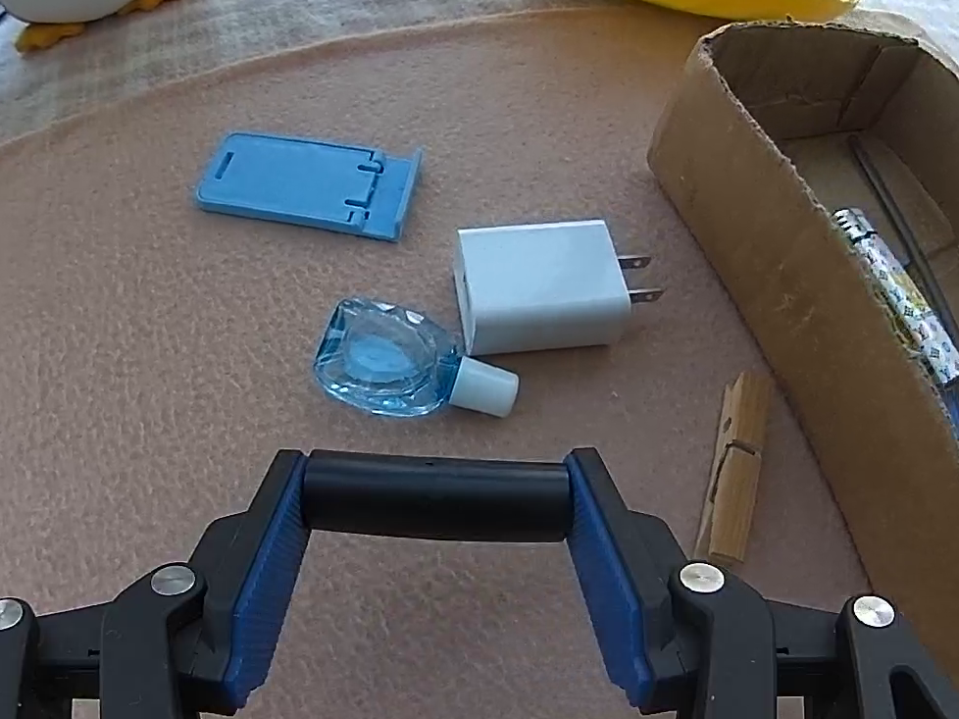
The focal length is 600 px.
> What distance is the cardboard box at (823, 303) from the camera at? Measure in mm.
140 mm
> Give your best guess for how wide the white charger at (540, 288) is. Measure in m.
0.048 m
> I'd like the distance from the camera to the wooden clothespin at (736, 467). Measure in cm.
15.1 cm
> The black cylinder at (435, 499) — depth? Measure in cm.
10.8 cm
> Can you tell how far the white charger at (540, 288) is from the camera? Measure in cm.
16.5 cm
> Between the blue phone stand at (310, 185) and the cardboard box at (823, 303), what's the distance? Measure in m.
0.166 m
